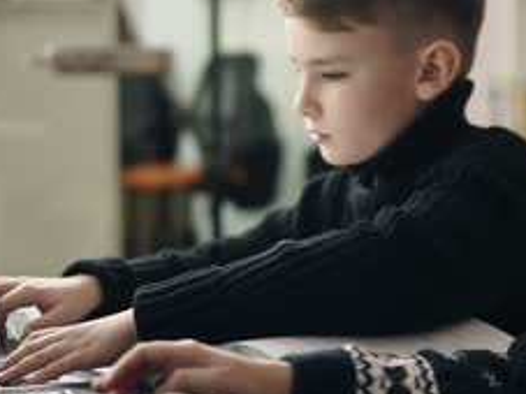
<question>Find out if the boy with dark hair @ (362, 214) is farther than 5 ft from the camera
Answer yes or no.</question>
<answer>yes</answer>
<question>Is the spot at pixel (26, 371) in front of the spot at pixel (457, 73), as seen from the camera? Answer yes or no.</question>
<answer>yes</answer>
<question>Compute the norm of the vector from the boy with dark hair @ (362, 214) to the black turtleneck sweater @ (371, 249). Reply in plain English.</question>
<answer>I get 1 ft.</answer>
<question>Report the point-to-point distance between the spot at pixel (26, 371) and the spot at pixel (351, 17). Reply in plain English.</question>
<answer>I get 2 ft.</answer>
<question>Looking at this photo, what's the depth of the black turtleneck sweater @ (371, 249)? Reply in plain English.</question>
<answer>About 7 ft.</answer>
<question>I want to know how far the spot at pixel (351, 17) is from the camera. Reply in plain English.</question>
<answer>Around 8 ft.</answer>
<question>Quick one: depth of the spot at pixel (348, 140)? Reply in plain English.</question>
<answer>Looks like 8 ft.</answer>
